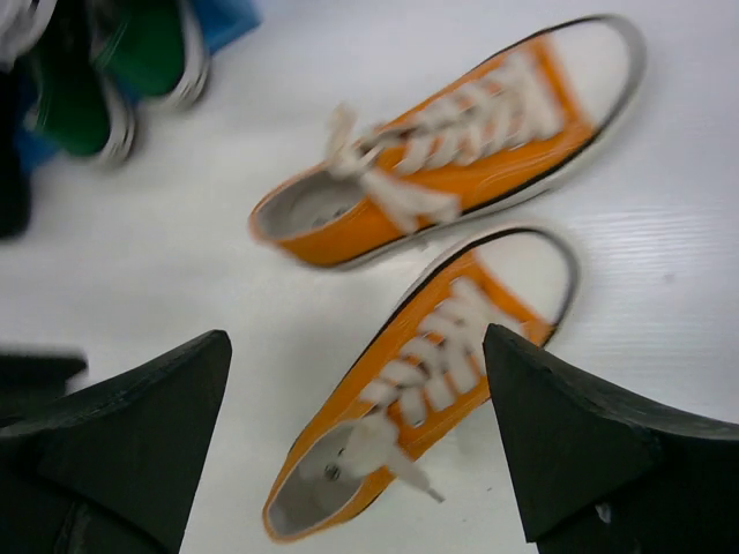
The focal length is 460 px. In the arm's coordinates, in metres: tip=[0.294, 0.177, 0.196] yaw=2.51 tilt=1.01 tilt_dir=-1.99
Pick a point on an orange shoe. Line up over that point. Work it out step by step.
Orange shoe: pixel (417, 381)
Where the gripper would land: (431, 332)
Error right in the image ~ -0.007 m
Error up in the image ~ -0.026 m
Image right, in the arm's axes = (cos(yaw), sin(yaw)) = (cos(2.51), sin(2.51)) = (-0.807, 0.590)
Image up, in the arm's axes = (-sin(yaw), cos(yaw)) = (-0.590, -0.807)
Move = error right * image right + error up * image up = -0.007 * (-0.807, 0.590) + (-0.026) * (-0.590, -0.807) = (0.021, 0.017) m
Goal = tip + move = (0.294, 0.177) + (0.021, 0.017) = (0.315, 0.194) m
Length of the move = sqrt(0.021**2 + 0.017**2) = 0.027 m
Lined up to begin with (within 0.02 m)? 0.027 >= 0.02, so no
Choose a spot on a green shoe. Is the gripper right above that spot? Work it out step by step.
Green shoe: pixel (147, 40)
Where the gripper would land: (431, 332)
Error right in the image ~ -0.191 m
Error up in the image ~ 0.206 m
Image right, in the arm's axes = (cos(yaw), sin(yaw)) = (cos(2.51), sin(2.51)) = (-0.807, 0.590)
Image up, in the arm's axes = (-sin(yaw), cos(yaw)) = (-0.590, -0.807)
Move = error right * image right + error up * image up = -0.191 * (-0.807, 0.590) + 0.206 * (-0.590, -0.807) = (0.033, -0.279) m
Goal = tip + move = (0.294, 0.177) + (0.033, -0.279) = (0.327, -0.102) m
Length of the move = sqrt(0.033**2 + (-0.279)**2) = 0.281 m
Lined up (within 0.02 m)? 0.281 >= 0.02, so no
